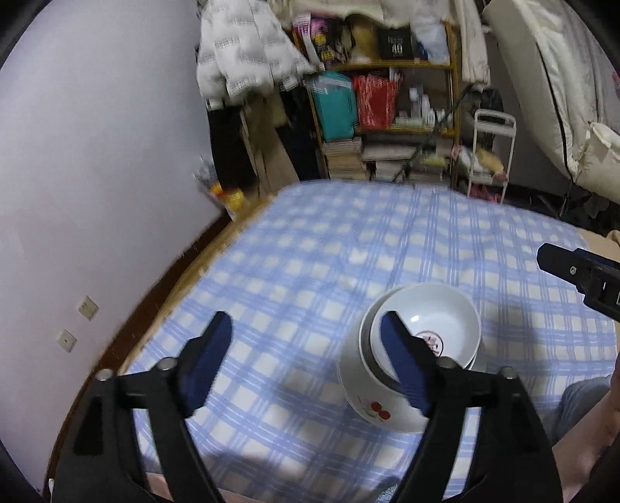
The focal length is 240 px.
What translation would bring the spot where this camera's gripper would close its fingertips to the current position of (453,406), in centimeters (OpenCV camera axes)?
(4.2, 0.9, -8.3)

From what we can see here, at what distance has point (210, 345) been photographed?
0.267ft

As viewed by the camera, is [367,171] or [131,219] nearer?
[131,219]

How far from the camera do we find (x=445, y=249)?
1.248 feet

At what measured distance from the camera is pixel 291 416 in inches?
9.50

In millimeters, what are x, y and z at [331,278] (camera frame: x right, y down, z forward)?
(40, 44, 389)

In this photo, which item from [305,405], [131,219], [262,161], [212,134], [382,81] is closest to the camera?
[305,405]

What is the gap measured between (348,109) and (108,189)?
3.724 feet

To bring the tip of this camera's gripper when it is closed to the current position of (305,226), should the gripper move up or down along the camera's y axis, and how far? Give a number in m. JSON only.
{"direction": "up", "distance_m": 0.089}

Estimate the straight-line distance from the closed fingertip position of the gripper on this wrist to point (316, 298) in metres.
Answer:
0.241

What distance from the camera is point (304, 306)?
36.1cm

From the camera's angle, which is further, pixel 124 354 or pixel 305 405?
pixel 124 354

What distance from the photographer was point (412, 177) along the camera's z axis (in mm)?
1105

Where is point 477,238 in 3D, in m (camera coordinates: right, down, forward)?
(0.336, -0.027, 0.382)

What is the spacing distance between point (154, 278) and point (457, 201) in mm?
1306

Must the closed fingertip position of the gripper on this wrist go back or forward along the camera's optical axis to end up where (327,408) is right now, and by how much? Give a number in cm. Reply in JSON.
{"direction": "forward", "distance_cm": 11.3}

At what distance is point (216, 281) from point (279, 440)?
0.323 metres

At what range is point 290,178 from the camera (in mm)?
1207

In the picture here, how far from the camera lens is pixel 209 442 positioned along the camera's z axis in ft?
0.709

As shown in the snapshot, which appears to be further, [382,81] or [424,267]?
[382,81]

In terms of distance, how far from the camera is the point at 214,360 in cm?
8.2

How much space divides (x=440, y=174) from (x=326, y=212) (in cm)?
85.5

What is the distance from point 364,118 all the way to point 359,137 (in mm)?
111

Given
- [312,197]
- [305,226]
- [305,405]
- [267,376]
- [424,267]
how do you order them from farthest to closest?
[312,197], [305,226], [424,267], [267,376], [305,405]

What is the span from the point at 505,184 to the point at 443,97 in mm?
554

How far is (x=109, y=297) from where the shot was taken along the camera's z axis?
829mm

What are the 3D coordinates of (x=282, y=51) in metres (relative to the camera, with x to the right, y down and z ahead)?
(-0.102, -0.834, 0.729)
